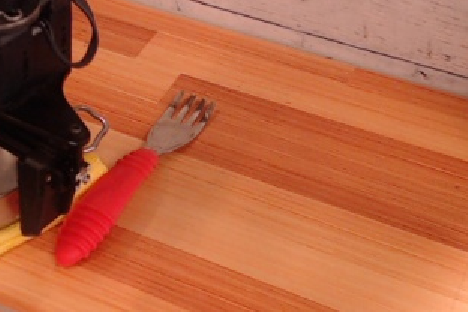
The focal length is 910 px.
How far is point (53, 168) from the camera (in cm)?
38.9
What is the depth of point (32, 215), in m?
0.408
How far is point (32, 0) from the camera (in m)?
0.367
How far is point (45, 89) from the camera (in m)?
0.398
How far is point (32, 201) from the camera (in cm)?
40.1
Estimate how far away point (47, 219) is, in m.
0.424
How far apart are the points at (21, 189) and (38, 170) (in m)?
0.021
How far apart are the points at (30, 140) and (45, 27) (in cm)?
5.1
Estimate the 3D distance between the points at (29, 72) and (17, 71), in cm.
0.8
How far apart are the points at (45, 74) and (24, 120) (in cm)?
2.8
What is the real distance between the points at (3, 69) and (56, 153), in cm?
4.2
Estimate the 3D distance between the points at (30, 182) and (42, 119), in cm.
2.9
